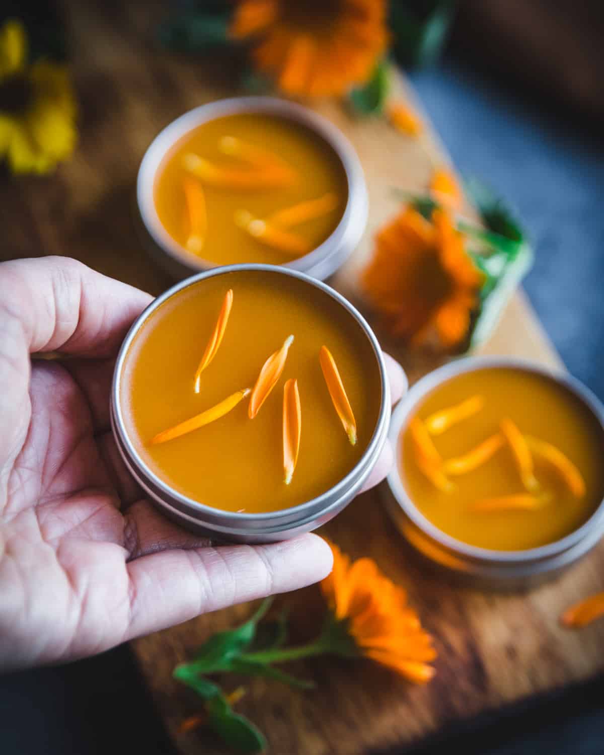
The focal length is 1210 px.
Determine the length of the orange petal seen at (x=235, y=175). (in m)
0.032 m

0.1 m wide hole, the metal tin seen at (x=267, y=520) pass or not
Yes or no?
yes

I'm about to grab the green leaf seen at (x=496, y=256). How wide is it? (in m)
0.017 m

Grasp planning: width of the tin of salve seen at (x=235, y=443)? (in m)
0.064 m

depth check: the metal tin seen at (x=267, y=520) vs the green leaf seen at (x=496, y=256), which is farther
the green leaf

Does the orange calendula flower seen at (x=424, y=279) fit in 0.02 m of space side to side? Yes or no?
no

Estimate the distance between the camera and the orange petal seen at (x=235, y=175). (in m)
0.357 m

